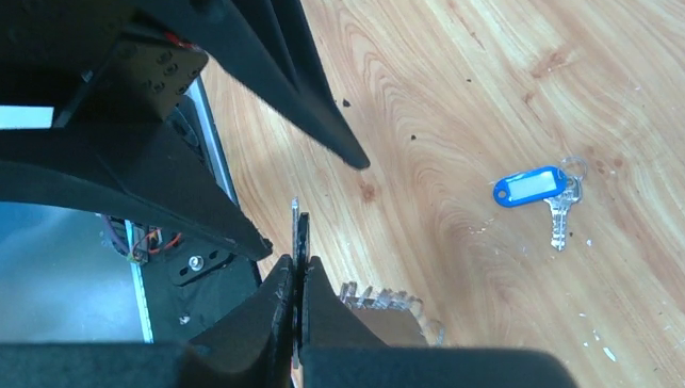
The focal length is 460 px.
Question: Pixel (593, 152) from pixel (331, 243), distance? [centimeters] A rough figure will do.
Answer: 20

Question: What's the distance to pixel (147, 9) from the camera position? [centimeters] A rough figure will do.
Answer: 12

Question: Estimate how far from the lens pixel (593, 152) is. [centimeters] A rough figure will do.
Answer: 32

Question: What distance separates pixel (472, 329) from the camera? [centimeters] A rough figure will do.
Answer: 32

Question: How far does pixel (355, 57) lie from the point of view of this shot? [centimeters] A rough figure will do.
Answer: 43

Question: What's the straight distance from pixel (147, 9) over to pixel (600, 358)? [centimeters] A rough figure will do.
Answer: 31

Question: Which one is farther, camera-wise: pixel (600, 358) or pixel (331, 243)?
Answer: pixel (331, 243)

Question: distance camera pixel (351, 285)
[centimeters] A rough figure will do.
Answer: 35

